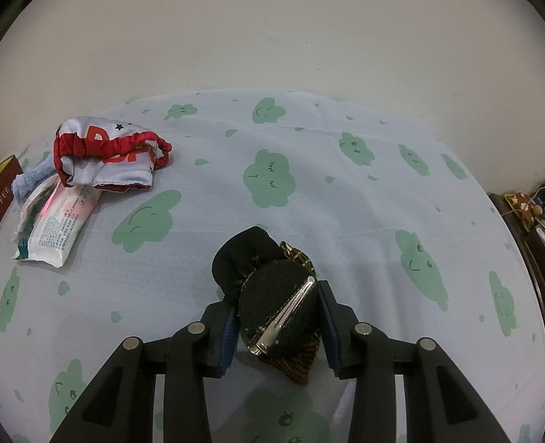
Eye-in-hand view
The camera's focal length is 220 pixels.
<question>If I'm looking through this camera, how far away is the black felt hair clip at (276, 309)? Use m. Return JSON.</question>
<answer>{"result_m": 0.082}</answer>
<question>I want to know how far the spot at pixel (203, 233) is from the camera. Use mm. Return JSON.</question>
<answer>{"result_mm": 144}</answer>
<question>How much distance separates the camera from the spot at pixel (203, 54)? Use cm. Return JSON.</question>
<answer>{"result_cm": 27.5}</answer>
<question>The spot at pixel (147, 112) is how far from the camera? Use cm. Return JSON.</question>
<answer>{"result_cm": 28.1}</answer>
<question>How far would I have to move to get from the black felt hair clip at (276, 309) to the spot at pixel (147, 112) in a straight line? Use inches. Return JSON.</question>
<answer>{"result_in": 13.8}</answer>
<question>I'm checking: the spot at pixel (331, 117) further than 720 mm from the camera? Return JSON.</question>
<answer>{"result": false}</answer>
